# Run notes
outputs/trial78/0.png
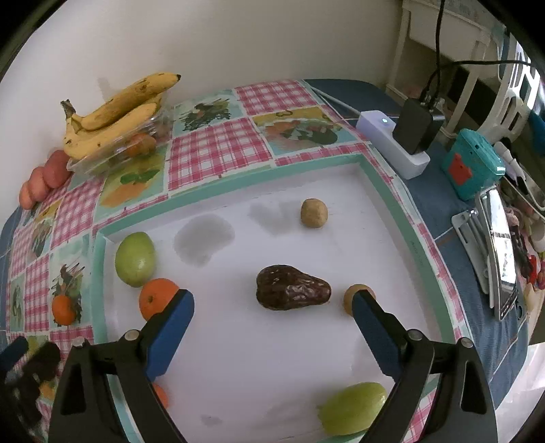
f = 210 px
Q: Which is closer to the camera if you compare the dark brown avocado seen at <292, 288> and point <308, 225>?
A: dark brown avocado seen at <292, 288>
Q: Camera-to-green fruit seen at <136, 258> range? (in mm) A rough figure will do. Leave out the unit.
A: 143
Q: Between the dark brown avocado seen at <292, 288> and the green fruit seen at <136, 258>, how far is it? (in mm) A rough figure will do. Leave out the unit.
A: 125
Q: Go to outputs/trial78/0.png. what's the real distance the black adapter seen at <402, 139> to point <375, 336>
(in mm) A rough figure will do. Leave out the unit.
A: 233
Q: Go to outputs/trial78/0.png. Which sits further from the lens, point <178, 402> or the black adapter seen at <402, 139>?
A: black adapter seen at <402, 139>
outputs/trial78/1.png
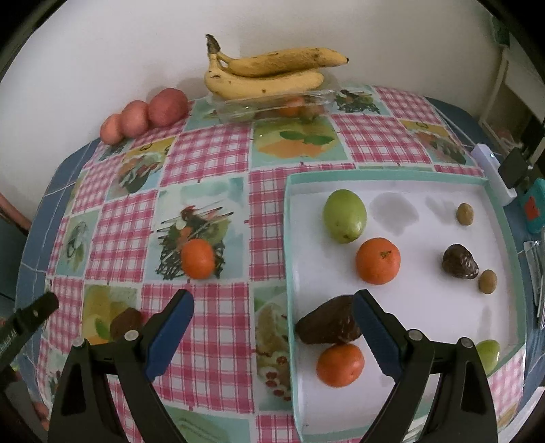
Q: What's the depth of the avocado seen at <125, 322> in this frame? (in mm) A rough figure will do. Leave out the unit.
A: 150
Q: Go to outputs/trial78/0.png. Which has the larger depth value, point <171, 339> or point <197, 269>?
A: point <197, 269>
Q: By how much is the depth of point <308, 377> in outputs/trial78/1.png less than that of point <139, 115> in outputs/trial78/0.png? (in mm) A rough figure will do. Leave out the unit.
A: 72
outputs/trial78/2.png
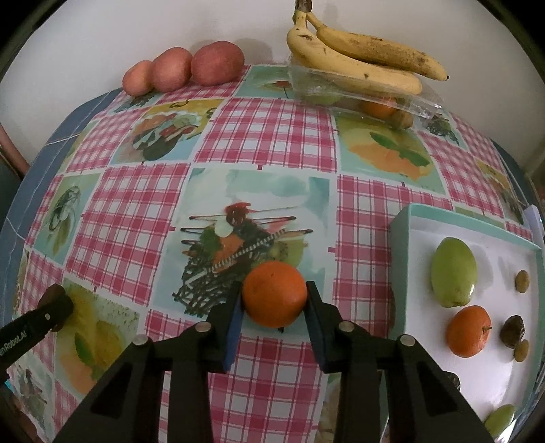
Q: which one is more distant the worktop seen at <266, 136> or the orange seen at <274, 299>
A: worktop
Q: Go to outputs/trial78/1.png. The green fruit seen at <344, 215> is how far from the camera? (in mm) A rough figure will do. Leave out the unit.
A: 157
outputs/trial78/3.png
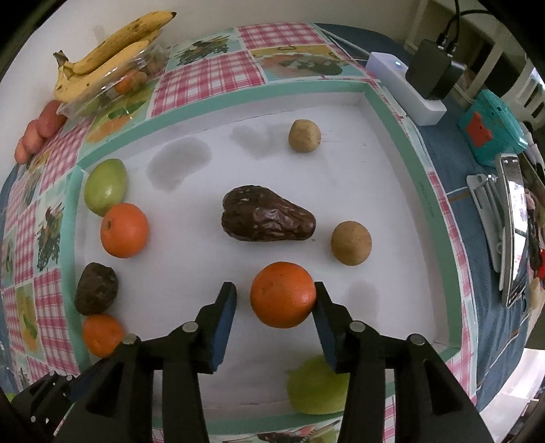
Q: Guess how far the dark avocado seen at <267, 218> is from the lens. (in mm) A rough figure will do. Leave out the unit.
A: 111
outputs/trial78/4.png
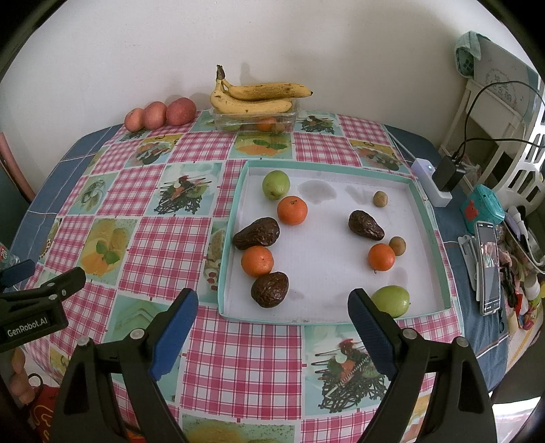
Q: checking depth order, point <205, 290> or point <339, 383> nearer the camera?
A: point <339, 383>
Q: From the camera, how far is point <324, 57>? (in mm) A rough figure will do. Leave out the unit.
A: 358
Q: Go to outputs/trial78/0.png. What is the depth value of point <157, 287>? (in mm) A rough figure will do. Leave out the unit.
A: 134
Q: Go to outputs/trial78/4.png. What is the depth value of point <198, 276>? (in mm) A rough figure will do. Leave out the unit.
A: 239
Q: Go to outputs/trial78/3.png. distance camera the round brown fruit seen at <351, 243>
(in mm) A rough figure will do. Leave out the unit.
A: 111
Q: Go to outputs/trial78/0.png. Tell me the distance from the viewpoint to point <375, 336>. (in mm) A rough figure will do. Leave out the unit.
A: 78
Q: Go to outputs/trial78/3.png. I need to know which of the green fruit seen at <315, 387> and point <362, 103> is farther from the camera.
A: point <362, 103>
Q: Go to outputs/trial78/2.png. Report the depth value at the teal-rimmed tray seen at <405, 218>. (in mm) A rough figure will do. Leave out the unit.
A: 110
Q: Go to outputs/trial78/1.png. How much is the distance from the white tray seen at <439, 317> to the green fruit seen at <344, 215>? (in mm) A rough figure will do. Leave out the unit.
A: 139
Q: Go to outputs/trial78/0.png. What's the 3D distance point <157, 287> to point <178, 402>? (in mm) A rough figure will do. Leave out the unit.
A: 103
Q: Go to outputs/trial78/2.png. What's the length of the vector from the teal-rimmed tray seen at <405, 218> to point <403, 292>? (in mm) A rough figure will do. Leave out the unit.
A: 45
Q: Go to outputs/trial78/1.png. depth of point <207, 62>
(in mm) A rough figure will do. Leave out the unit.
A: 288
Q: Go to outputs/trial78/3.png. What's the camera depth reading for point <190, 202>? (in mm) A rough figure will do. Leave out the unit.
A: 141
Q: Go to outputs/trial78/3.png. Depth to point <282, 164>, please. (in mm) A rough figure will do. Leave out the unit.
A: 146
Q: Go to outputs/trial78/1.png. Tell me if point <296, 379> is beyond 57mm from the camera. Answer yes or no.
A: yes
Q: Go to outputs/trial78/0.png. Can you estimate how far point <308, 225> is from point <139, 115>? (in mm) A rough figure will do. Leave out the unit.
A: 264
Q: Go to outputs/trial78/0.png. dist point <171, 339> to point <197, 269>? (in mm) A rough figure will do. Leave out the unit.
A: 96
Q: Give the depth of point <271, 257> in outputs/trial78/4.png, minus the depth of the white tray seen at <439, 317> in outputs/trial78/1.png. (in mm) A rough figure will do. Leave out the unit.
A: 91
